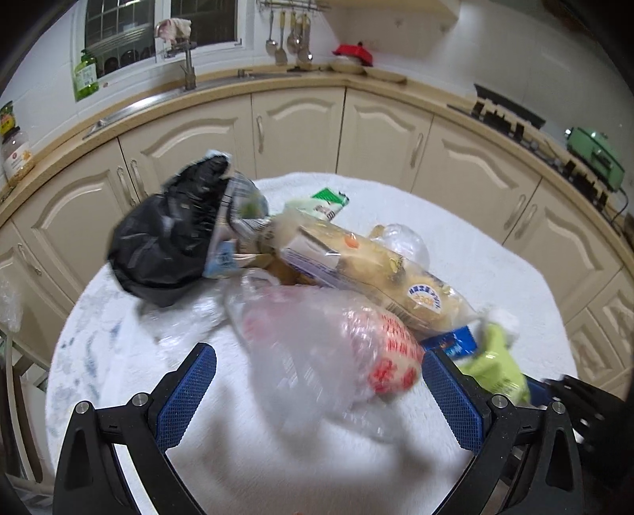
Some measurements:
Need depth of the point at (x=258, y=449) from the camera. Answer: 17.3 cm
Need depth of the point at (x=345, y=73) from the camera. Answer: 106.0 cm
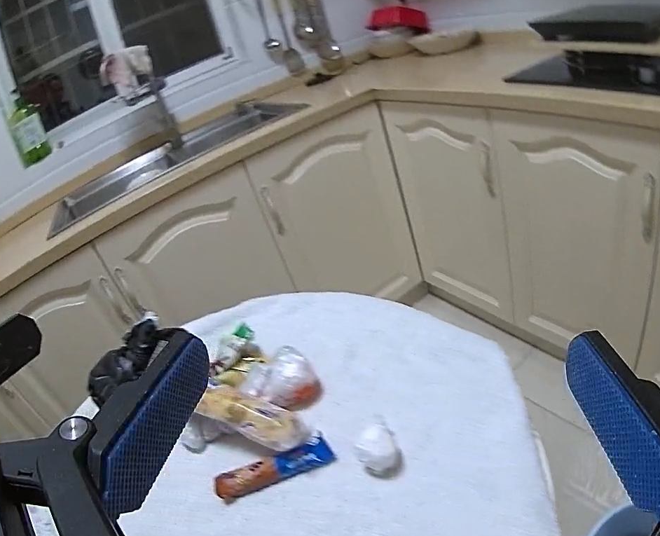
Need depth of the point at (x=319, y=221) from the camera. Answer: 114.5 cm
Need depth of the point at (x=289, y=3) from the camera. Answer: 138.3 cm
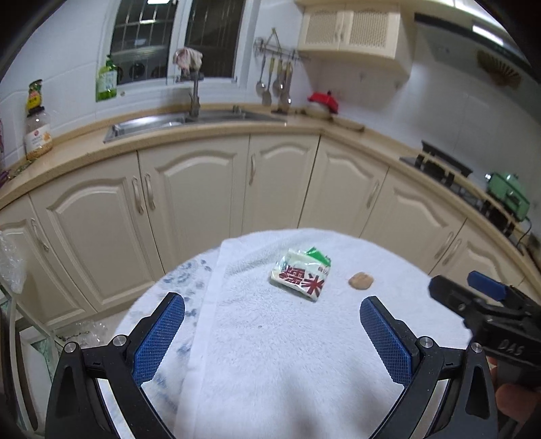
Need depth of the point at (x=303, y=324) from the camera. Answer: 28.0 cm
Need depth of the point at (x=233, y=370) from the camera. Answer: 21.8 cm
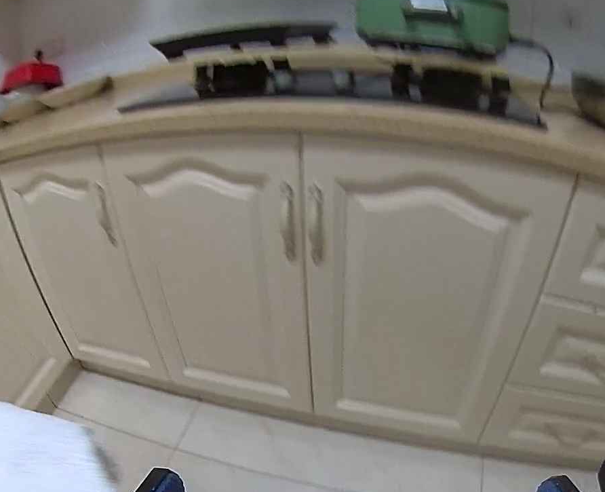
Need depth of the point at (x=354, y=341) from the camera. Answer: 80.0 cm
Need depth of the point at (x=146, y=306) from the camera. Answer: 93.8 cm
